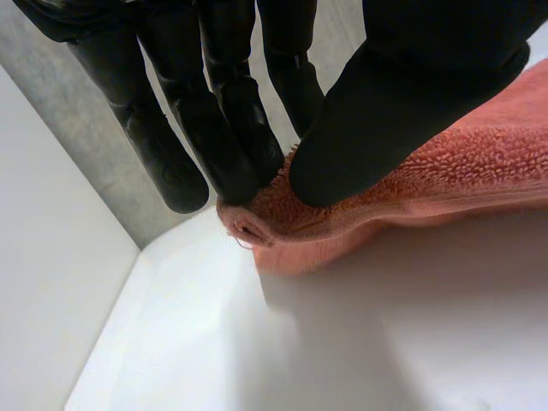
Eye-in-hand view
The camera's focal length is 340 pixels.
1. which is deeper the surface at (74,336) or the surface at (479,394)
The more distant is the surface at (74,336).
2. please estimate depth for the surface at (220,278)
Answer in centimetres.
The surface at (220,278) sits about 37.2 cm away.
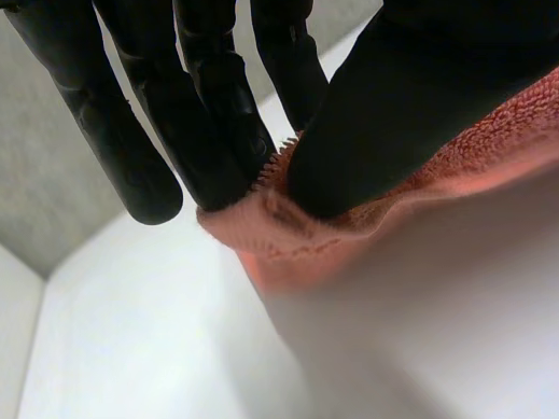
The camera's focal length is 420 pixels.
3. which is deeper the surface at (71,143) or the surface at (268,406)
The more distant is the surface at (71,143).
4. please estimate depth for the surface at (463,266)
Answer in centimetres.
The surface at (463,266) sits about 25.2 cm away.
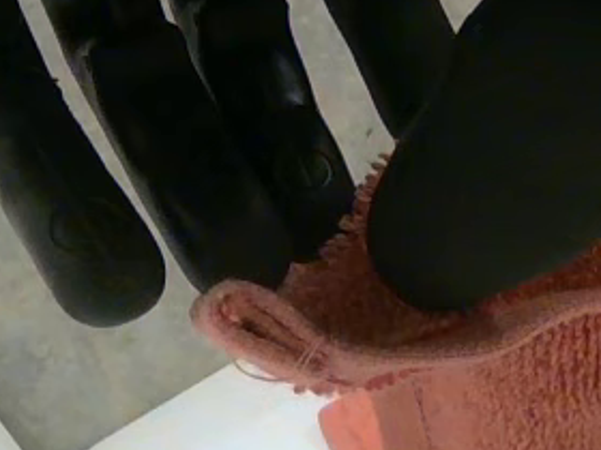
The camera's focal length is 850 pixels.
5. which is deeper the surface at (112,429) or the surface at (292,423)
The more distant is the surface at (112,429).
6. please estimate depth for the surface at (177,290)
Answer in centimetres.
The surface at (177,290) sits about 64.8 cm away.
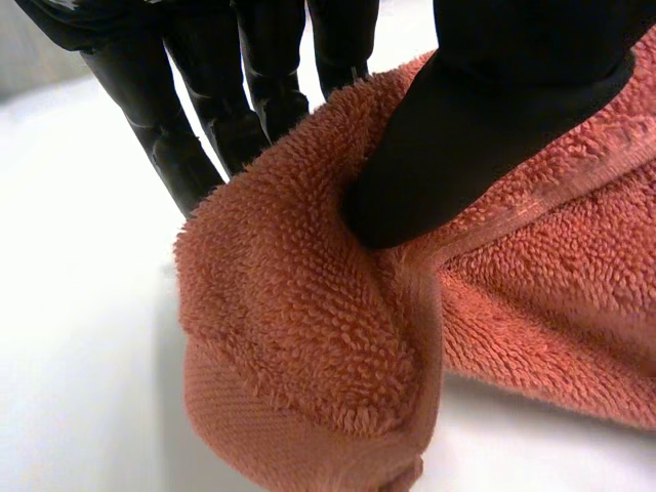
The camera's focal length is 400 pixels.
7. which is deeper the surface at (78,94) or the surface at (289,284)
The more distant is the surface at (78,94).
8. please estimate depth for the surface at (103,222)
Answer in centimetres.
The surface at (103,222) sits about 27.9 cm away.
